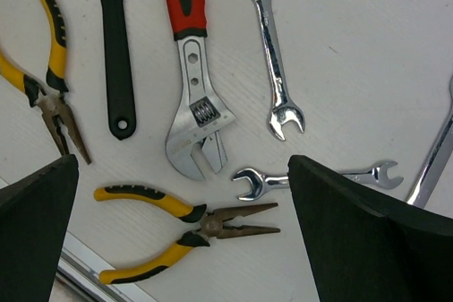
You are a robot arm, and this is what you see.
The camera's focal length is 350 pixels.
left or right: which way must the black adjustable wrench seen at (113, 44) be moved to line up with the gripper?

right

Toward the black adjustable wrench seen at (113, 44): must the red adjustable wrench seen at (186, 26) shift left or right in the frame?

left

